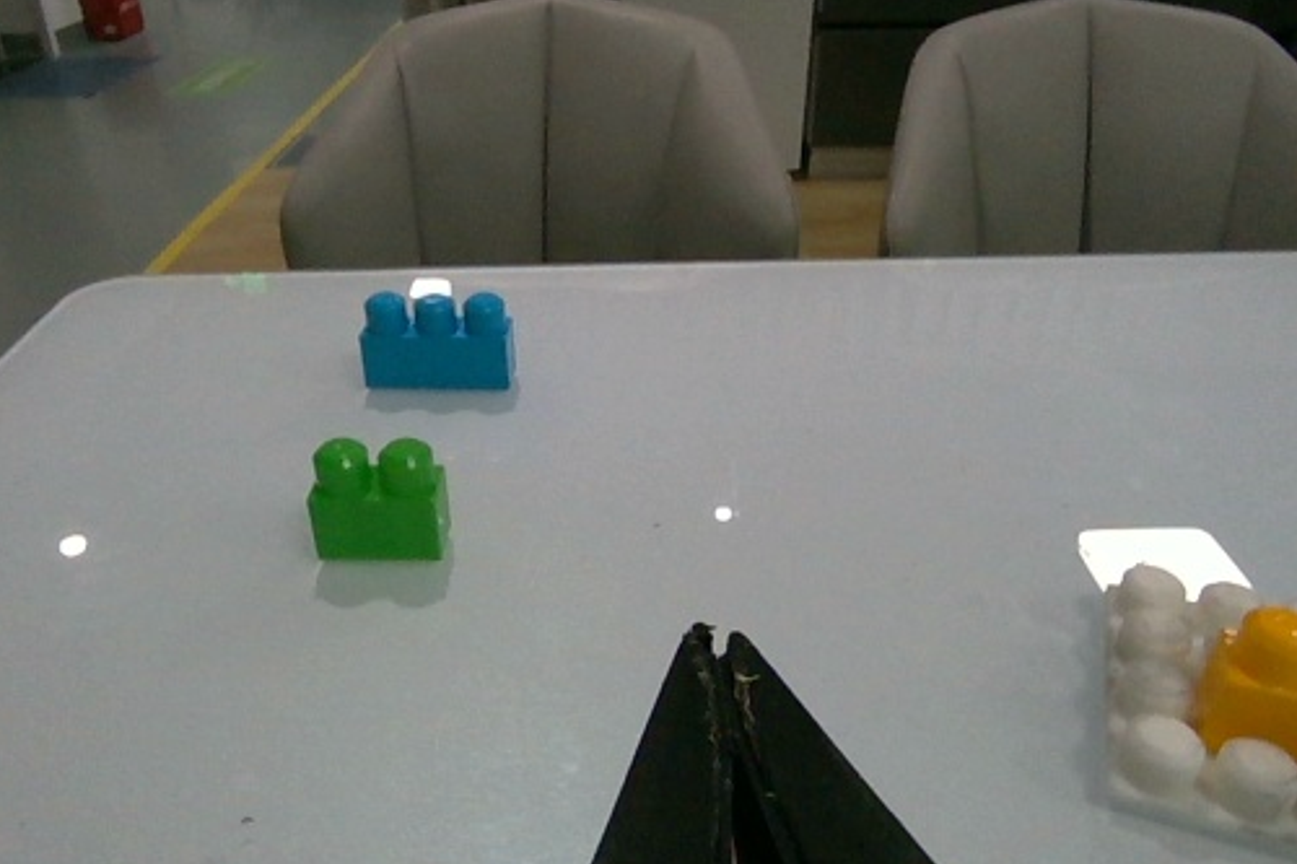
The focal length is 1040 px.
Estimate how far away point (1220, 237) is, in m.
1.00
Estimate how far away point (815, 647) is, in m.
0.47
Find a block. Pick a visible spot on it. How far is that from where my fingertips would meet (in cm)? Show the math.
Where the fingertips would meet: pixel (684, 630), depth ≈ 10.2 cm
Block: pixel (382, 512), depth ≈ 51.0 cm
Forward = object depth - fingertip depth = 51.0 - 10.2 = 40.8 cm
Right of the fingertips ≈ -11.3 cm
Down from the fingertips ≈ 2.8 cm
Distance = √(forward² + right² + down²) = √(40.8² + (-11.3)² + 2.8²) = 42.4 cm
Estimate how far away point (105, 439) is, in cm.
64.4
